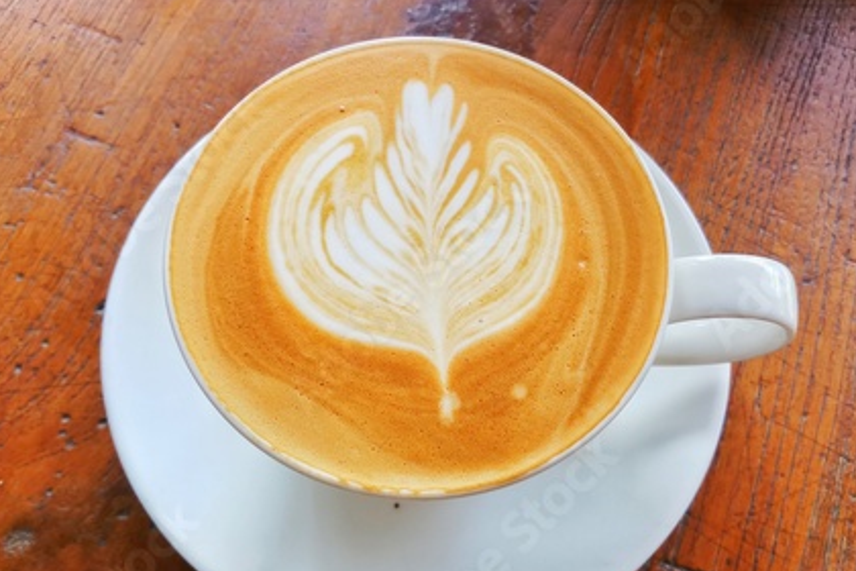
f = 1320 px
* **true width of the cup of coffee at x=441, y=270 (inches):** 4
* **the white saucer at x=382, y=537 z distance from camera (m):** 0.30
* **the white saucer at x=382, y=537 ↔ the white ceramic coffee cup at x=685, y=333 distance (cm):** 8
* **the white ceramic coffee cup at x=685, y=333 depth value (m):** 0.30
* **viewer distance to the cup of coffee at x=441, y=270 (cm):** 28
